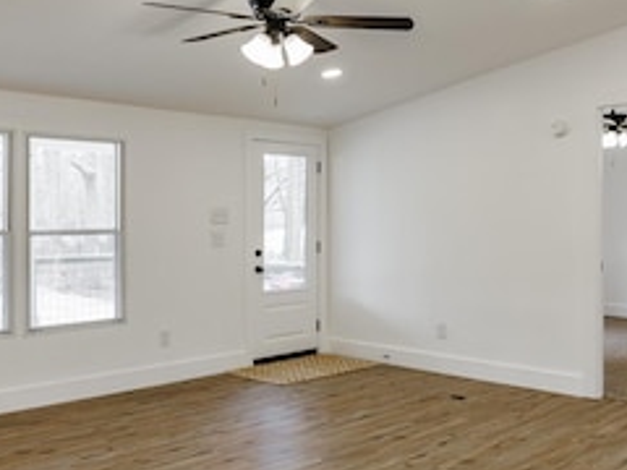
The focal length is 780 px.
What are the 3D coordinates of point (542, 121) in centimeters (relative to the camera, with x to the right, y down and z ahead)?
(182, -91, 623)

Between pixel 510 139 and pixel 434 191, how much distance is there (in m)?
0.86

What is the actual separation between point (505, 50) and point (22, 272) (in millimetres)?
4029

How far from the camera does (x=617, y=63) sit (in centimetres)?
581

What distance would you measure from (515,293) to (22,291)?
12.6ft

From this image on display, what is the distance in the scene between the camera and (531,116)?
6297 mm

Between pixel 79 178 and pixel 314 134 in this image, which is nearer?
pixel 79 178

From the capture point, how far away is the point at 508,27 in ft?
18.1

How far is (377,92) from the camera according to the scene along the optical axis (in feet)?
22.3

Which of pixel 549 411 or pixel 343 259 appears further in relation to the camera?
pixel 343 259

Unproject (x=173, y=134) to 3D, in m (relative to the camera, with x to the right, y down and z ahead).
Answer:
(-1.19, -0.86, 6.60)

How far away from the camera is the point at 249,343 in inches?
285

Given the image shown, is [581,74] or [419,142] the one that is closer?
[581,74]

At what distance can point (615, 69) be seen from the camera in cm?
582

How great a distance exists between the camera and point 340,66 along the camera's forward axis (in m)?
6.02

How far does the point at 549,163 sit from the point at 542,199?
30 cm

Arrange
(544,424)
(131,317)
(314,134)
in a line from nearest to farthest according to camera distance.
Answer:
(544,424)
(131,317)
(314,134)

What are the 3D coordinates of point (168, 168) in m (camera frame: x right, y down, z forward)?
(-1.23, -0.57, 6.57)

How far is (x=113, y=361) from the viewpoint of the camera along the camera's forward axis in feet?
20.5

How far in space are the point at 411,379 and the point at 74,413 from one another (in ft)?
9.11

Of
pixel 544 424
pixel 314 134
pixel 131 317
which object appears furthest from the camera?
pixel 314 134

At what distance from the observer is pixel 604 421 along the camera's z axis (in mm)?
5389

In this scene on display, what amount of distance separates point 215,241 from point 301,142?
1428 mm
